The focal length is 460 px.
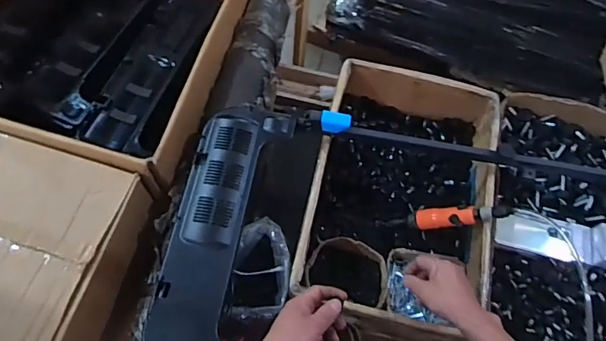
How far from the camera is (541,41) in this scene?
1.612 metres

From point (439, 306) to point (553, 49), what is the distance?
50.42 inches

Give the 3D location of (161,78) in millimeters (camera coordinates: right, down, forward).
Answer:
(-314, -204, 1015)

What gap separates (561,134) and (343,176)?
1.688 feet

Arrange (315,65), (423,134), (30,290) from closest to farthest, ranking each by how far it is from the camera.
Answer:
(30,290) → (423,134) → (315,65)

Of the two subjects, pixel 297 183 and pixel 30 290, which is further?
pixel 297 183

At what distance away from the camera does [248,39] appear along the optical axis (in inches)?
39.23

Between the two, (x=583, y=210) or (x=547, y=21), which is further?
(x=547, y=21)

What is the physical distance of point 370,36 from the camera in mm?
1877

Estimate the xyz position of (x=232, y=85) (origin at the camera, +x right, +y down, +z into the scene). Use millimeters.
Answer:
(-147, -177, 955)

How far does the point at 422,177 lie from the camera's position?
3.396 feet

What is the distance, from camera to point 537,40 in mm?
1621

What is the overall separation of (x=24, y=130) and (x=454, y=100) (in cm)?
89.0

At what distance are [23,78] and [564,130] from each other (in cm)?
116.2

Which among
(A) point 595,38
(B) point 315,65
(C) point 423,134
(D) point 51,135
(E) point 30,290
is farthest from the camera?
(B) point 315,65

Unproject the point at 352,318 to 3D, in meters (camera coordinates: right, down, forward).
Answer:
(0.089, 0.266, 0.823)

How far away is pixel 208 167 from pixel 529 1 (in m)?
1.283

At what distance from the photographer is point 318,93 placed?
121.4cm

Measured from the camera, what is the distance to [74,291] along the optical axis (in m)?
0.712

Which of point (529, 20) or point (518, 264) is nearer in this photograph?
point (518, 264)

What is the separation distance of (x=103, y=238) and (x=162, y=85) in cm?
39.2

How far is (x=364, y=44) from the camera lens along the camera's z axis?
1.926m

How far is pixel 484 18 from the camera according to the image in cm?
167.6
